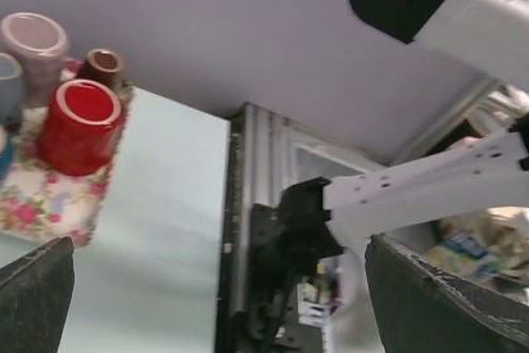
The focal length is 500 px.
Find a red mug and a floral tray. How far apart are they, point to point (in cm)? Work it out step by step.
Red mug: pixel (76, 144), depth: about 57.1 cm
Floral tray: pixel (39, 206), depth: about 56.6 cm
Offset across the image: about 8.1 cm
Depth offset = 57.1 - 56.6 = 0.5 cm
Total distance = sqrt(offset across the image^2 + depth offset^2) = sqrt(8.1^2 + 0.5^2) = 8.1 cm
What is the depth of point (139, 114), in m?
0.72
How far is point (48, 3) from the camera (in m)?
0.72
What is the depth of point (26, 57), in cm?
58.1
